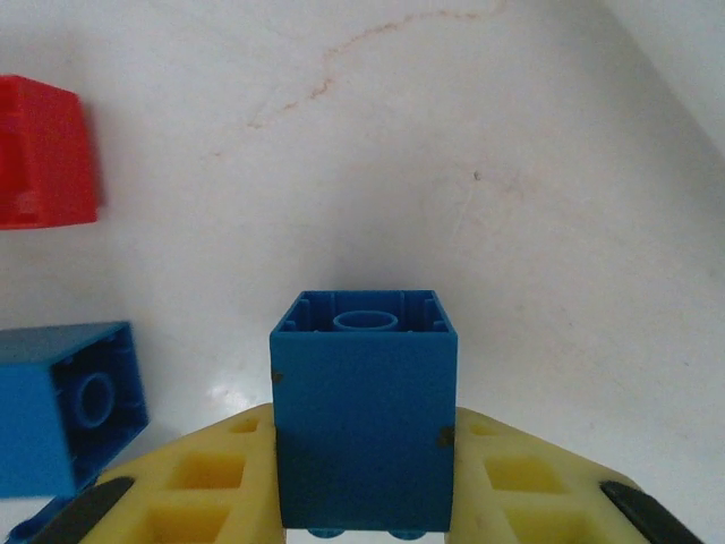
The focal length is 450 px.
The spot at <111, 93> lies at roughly 112 mm from the camera.
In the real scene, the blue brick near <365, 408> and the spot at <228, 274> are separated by 61 mm, point to point.
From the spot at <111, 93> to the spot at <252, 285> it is 60 mm.
